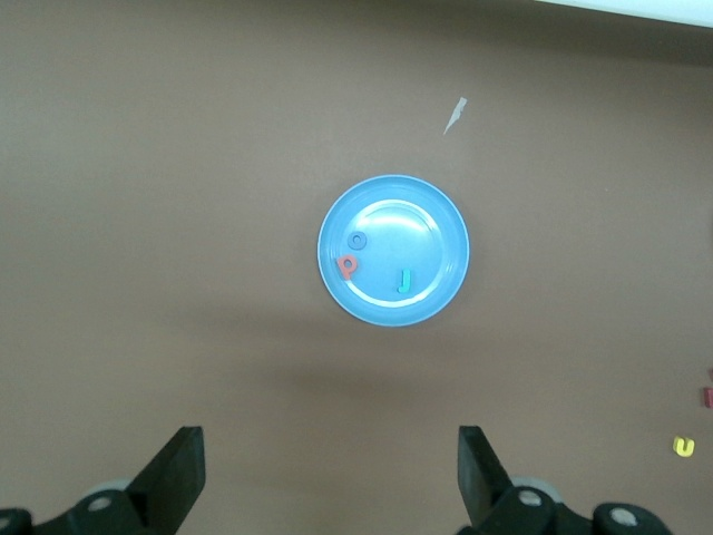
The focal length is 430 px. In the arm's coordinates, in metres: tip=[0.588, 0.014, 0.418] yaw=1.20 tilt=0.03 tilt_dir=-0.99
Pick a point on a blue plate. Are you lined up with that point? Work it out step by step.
Blue plate: pixel (392, 245)
Going straight down, the gripper lands at: (358, 283)
Error right in the picture ~ 0.047 m
Error up in the picture ~ 0.049 m
Picture right, in the arm's axes = (cos(yaw), sin(yaw)) = (cos(1.20), sin(1.20)) = (0.362, 0.932)
Picture up, in the arm's axes = (-sin(yaw), cos(yaw)) = (-0.932, 0.362)
Move = error right * picture right + error up * picture up = 0.047 * (0.362, 0.932) + 0.049 * (-0.932, 0.362) = (-0.029, 0.062) m
Target = tip + move = (0.588, 0.014) + (-0.029, 0.062) = (0.559, 0.076) m
Distance to move = sqrt((-0.029)**2 + 0.062**2) = 0.068 m
Lined up (within 0.02 m)? 0.068 >= 0.02, so no
